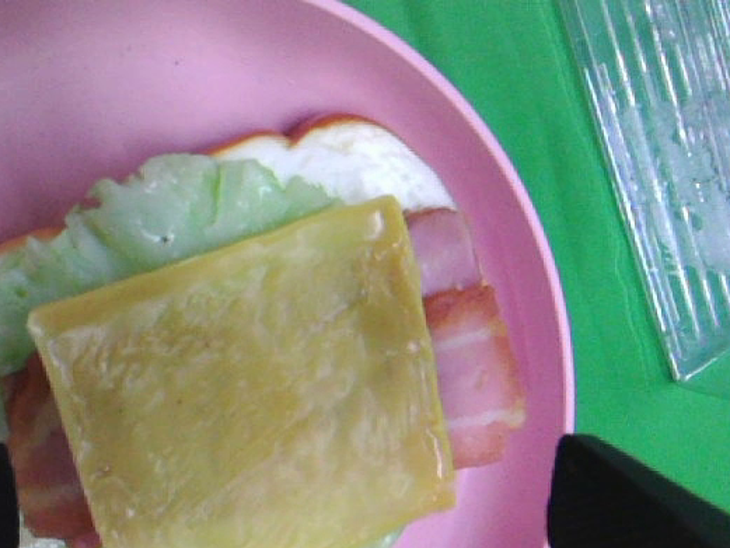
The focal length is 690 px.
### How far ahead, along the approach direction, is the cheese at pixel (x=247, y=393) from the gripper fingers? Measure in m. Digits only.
0.031

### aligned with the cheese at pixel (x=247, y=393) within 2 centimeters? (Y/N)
Y.

